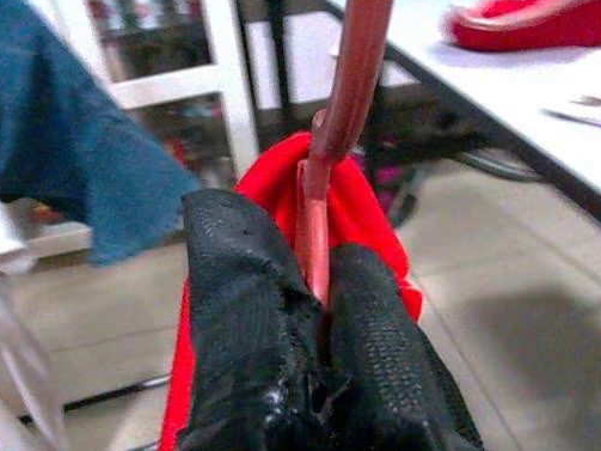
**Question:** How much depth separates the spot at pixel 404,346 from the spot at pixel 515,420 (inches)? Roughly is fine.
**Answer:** approximately 33 inches

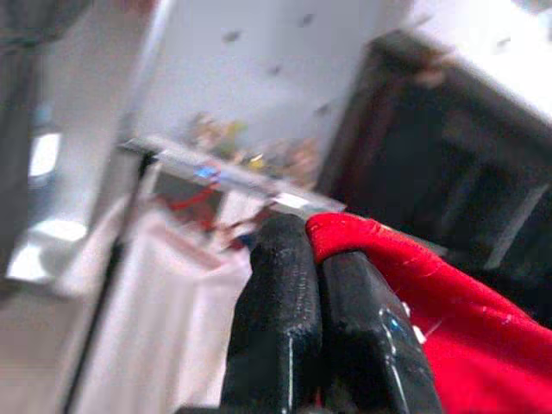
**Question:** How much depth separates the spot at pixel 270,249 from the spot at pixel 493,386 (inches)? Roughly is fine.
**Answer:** approximately 1 inch

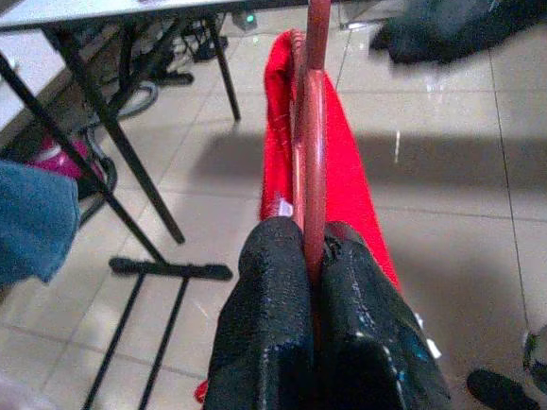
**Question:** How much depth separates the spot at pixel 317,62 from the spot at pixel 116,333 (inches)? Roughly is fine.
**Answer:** approximately 37 inches

